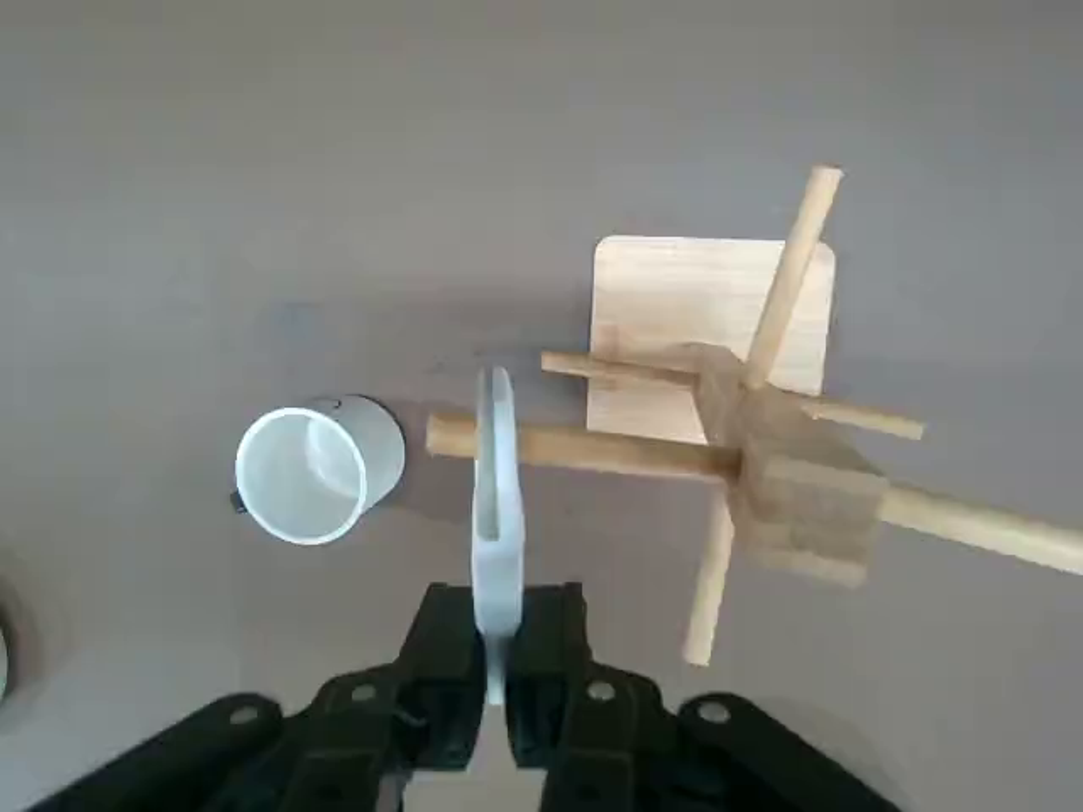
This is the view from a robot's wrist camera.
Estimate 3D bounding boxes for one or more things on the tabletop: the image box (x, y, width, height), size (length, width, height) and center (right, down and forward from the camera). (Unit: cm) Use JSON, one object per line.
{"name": "white mug", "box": [235, 396, 169, 149], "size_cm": [9.8, 9.5, 8.4], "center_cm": [-15.4, 4.1, 48.1]}

